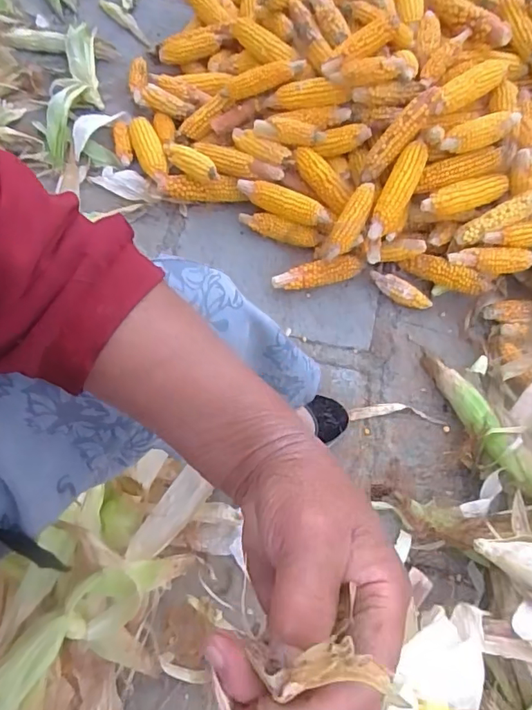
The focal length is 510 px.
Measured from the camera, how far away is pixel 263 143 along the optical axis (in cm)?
91.5

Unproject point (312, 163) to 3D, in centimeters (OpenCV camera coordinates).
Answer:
(8.1, -33.3, 89.4)

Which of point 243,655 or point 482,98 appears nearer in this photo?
point 243,655

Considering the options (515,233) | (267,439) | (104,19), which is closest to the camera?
(267,439)

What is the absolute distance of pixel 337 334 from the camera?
861 millimetres

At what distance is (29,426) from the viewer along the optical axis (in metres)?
0.36

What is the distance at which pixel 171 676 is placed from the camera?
0.64 m

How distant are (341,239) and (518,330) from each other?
1.099ft

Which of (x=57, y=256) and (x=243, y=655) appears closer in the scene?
(x=243, y=655)

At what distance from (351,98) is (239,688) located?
35.66 inches

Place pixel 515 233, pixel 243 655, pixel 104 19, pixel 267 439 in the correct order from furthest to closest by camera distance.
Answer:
pixel 104 19, pixel 515 233, pixel 267 439, pixel 243 655

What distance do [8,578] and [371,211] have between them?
2.394 ft

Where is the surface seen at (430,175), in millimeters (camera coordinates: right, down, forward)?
(282, -307, 878)

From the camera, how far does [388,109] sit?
2.892ft

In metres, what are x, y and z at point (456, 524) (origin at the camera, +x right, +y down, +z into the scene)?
(0.258, 0.229, 0.694)

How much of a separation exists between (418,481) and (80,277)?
64.3 cm

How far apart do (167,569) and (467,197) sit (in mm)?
733

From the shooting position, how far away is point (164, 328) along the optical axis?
0.28m

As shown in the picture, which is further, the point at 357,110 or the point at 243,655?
the point at 357,110

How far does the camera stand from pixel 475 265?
860 millimetres

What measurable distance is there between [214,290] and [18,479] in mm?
203

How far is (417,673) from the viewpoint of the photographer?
0.23 meters

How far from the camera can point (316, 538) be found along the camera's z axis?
19.9 centimetres
